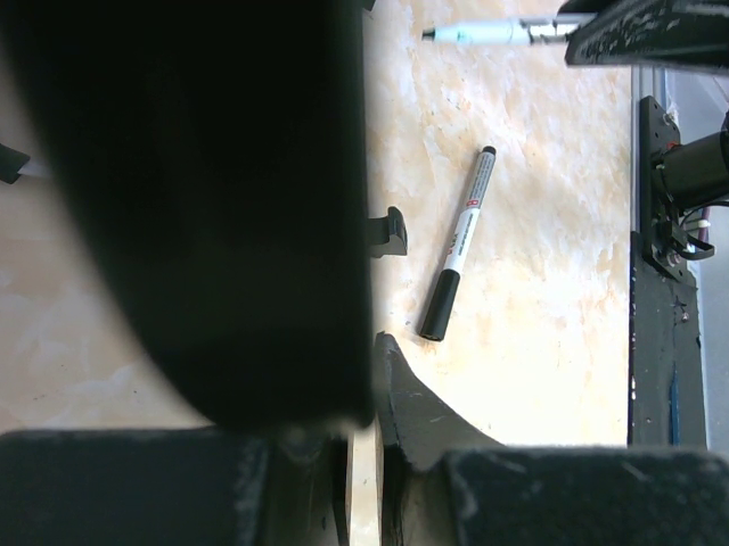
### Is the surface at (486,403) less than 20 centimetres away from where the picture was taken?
No.

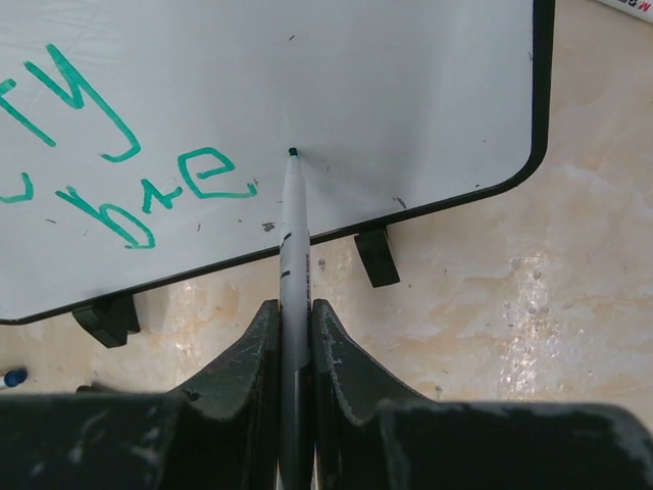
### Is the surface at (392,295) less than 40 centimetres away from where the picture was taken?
Yes.

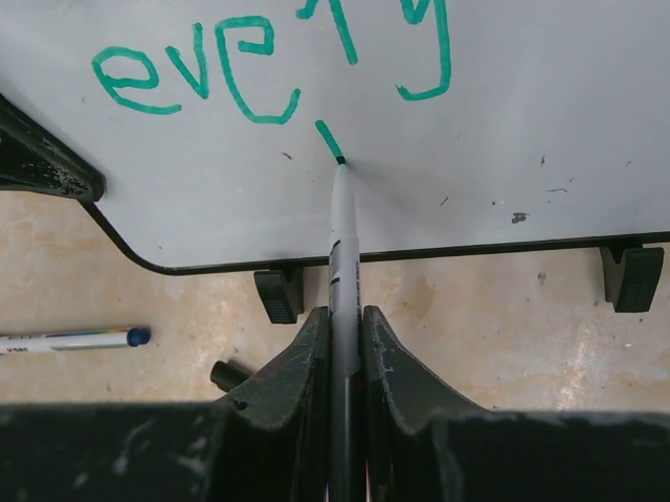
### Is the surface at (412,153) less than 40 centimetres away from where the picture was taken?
Yes.

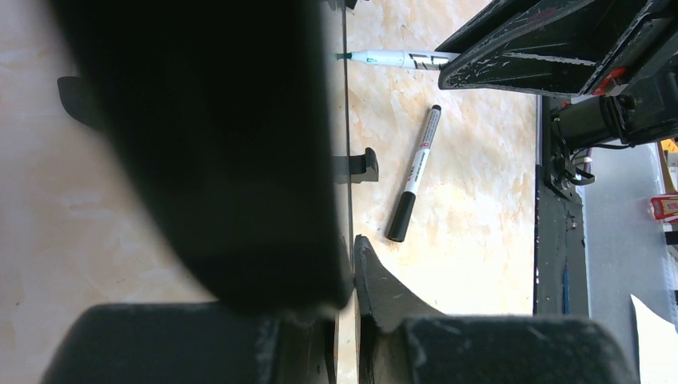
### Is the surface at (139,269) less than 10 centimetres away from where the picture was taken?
No.

